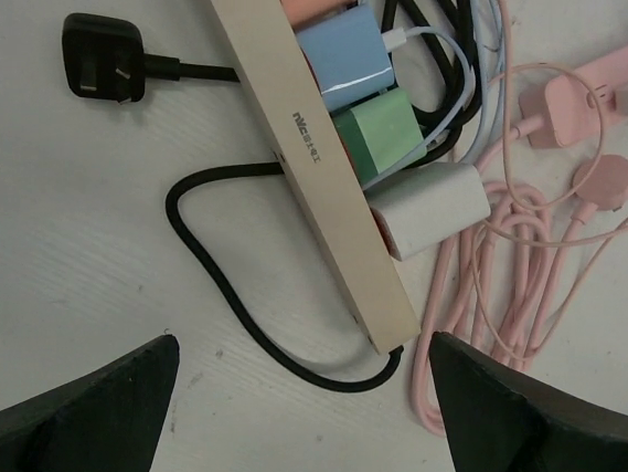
Would a block dropped immediately to the image-left of the pink power strip near (562, 100) crowd the space between the pink power strip near (562, 100) and the cream power strip near (275, 76)? Answer in JSON. Answer: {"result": "yes"}
From the viewpoint of someone standing in front of the camera but facing toward the lens, on which side, left or right, does the cream power strip near (275, 76) sit relative to the pink power strip near (562, 100)? Answer in JSON. Answer: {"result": "right"}
